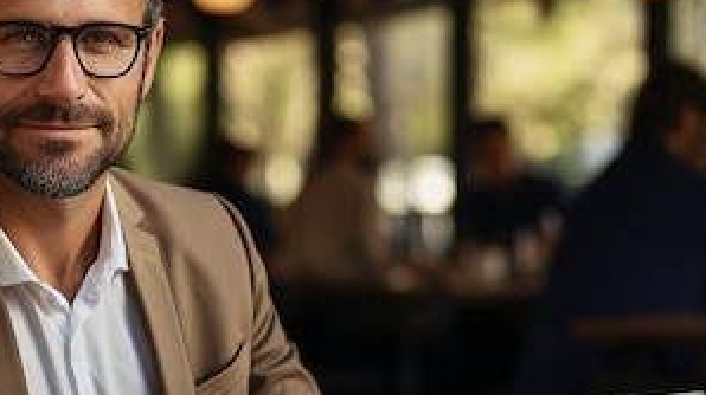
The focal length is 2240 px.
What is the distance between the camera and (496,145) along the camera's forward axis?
37.4 ft

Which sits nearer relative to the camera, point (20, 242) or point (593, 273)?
point (20, 242)

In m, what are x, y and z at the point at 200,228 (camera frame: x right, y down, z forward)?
(-0.17, 0.03, 2.53)

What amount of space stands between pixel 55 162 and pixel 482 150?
30.6ft

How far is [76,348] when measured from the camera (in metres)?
2.32

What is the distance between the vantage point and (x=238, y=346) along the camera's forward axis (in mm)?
2481

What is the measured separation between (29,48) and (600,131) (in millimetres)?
22602

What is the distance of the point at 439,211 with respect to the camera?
18.9 metres

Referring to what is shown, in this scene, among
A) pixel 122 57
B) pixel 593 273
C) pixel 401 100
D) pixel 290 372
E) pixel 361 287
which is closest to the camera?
pixel 122 57

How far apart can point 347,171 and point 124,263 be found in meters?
8.02

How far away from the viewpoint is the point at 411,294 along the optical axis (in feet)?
31.3

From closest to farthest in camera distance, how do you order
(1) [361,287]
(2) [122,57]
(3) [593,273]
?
(2) [122,57] < (3) [593,273] < (1) [361,287]

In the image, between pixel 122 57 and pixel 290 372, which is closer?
pixel 122 57

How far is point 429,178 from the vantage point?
69.6 ft

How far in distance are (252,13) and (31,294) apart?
18634 millimetres

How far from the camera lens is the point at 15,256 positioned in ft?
7.53

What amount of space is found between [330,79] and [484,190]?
3436mm

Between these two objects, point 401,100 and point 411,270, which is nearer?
point 411,270

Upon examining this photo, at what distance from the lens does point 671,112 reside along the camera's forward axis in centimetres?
628

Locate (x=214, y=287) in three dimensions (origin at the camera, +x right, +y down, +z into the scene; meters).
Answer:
(-0.15, 0.10, 2.48)

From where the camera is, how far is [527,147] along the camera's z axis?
81.0 ft

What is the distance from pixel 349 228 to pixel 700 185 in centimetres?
428

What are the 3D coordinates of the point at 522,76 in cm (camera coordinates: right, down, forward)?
(179, -128, 2392)
